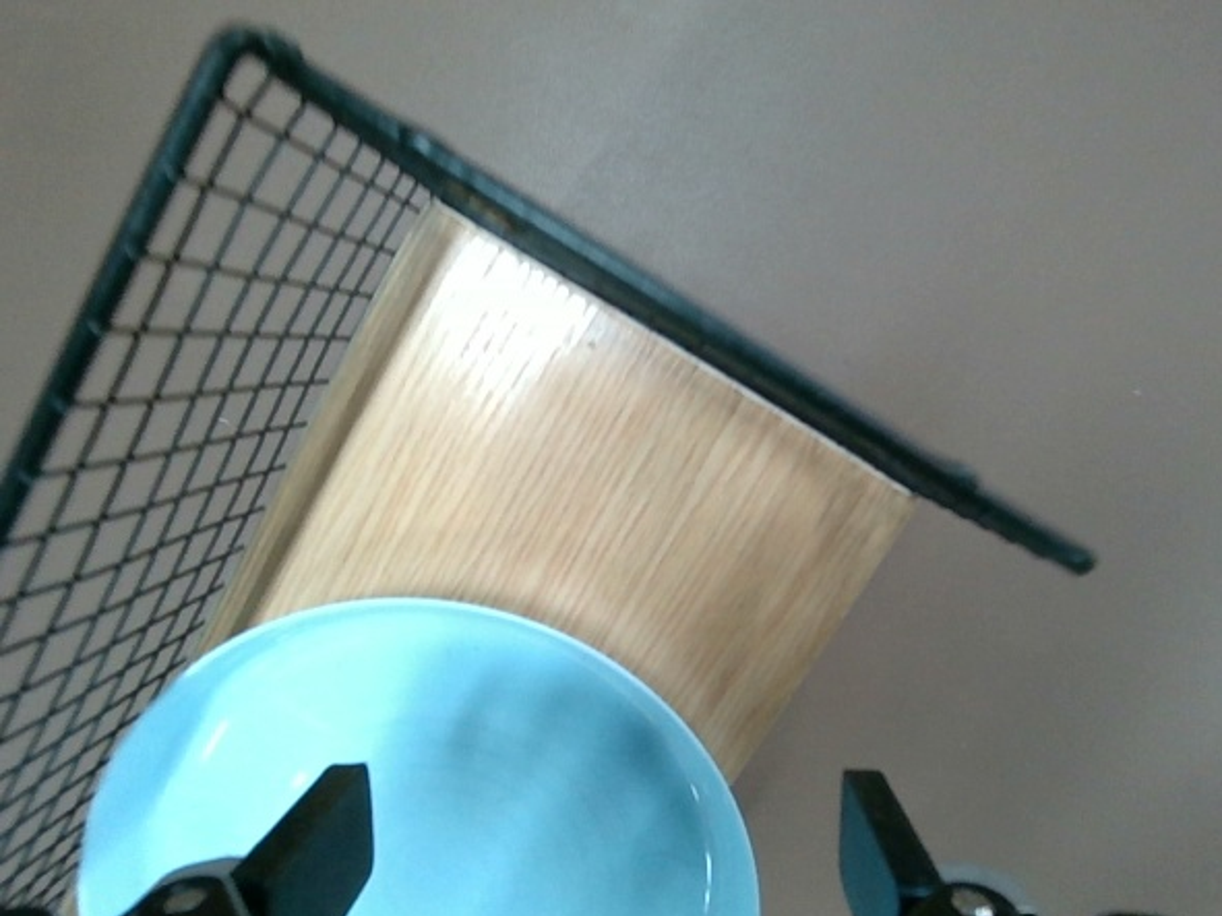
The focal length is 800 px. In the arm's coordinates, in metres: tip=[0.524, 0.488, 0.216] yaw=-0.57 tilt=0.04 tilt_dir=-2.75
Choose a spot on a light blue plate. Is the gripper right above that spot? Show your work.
Light blue plate: pixel (563, 842)
Going straight down, the gripper lands at: (629, 695)
Error right in the picture ≈ -0.020 m
Error up in the picture ≈ -0.046 m
Picture right, in the arm's axes = (cos(yaw), sin(yaw)) = (cos(-0.57), sin(-0.57)) = (0.842, -0.540)
Picture up, in the arm's axes = (-sin(yaw), cos(yaw)) = (0.540, 0.842)
Move = error right × picture right + error up × picture up = -0.020 × (0.842, -0.540) + (-0.046) × (0.540, 0.842) = (-0.042, -0.028) m
Goal = tip + move = (0.524, 0.488) + (-0.042, -0.028) = (0.482, 0.460) m
Distance to move = √((-0.042)² + (-0.028)²) = 0.050 m
Lined up (within 0.02 m)? 0.050 ≥ 0.02, so no
